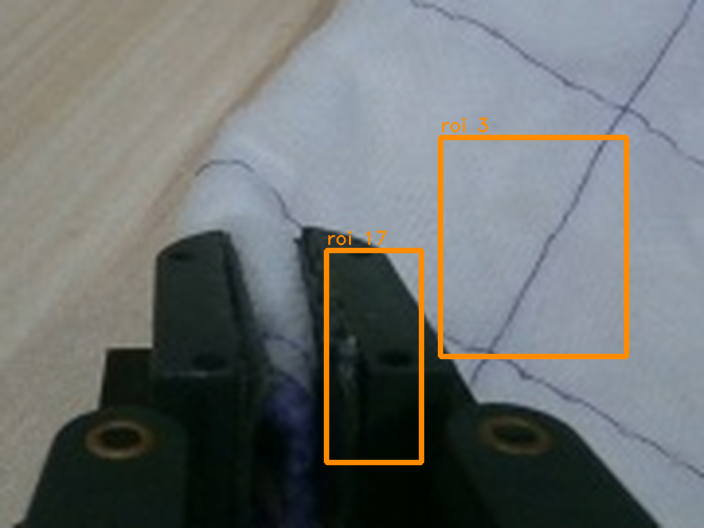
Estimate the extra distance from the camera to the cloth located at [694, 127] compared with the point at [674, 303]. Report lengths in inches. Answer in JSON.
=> {"value_in": 1.0}
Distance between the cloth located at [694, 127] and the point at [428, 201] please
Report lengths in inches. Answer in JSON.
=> {"value_in": 2.0}
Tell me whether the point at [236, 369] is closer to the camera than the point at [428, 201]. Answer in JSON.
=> {"value": true}
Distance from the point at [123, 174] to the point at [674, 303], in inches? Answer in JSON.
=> {"value_in": 3.0}
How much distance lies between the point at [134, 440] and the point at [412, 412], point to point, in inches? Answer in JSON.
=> {"value_in": 1.0}
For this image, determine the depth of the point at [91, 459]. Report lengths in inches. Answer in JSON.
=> {"value_in": 2.5}
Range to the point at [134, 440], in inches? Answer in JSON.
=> {"value_in": 2.6}
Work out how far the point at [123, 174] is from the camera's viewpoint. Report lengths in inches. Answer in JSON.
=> {"value_in": 4.8}
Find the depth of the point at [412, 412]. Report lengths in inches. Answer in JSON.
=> {"value_in": 3.0}
